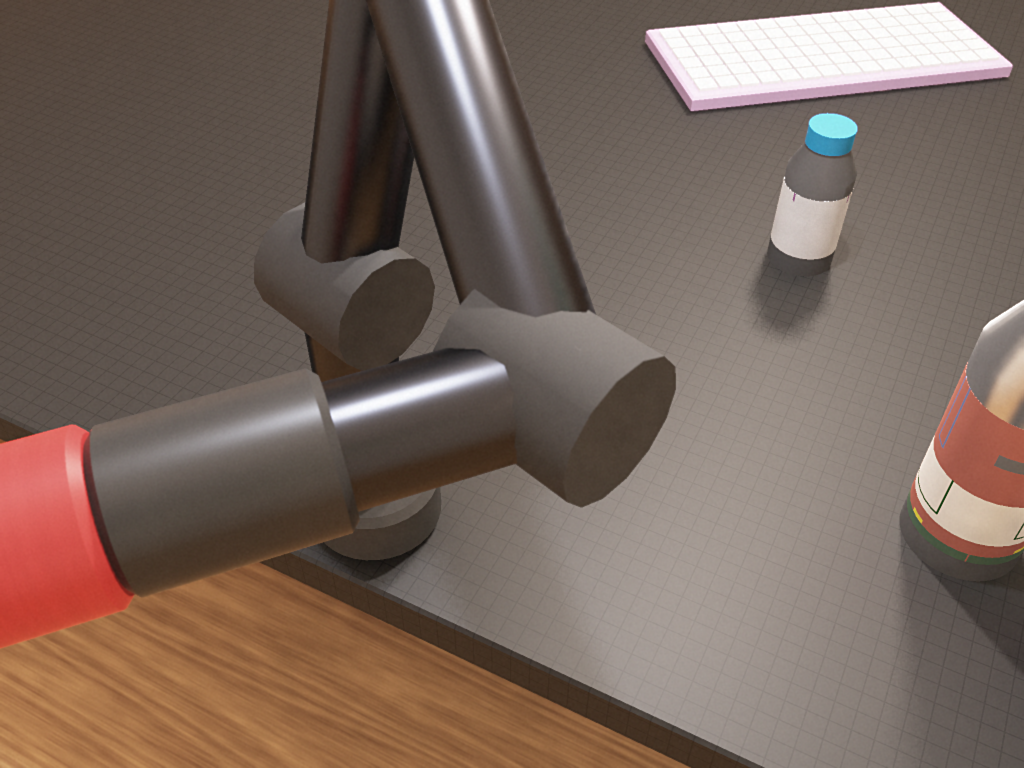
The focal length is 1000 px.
the keyboard at pixel (x=822, y=56) z distance from camera	0.895 meters
est. distance the point at (x=121, y=465) to the bottle at pixel (x=814, y=198)	0.511 meters
depth order the bottle at pixel (x=814, y=198) vs the point at (x=706, y=631) - farther	the bottle at pixel (x=814, y=198)
closer one (the point at (x=373, y=519), the point at (x=985, y=212))	the point at (x=373, y=519)
